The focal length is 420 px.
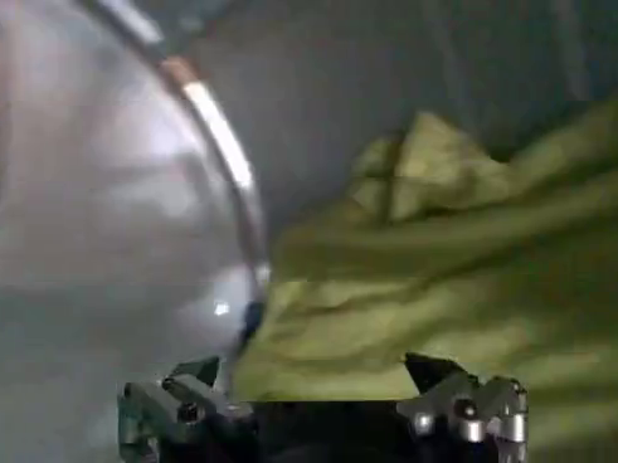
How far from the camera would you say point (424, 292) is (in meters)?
0.23

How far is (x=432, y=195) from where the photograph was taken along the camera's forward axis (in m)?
0.23

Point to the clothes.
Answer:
[488,277]

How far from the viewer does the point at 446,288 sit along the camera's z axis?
0.754 feet

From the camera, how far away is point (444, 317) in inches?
9.03
